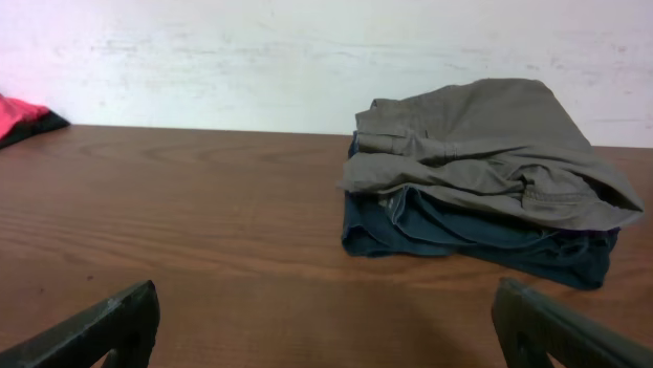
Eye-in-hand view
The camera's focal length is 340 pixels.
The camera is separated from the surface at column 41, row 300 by 30cm.
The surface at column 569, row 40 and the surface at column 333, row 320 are 54cm apart.
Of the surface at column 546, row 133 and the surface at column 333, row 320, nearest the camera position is the surface at column 333, row 320.
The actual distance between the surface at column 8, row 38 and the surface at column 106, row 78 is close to 17cm.
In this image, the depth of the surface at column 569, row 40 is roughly 51cm.
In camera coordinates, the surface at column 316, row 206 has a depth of 43cm.
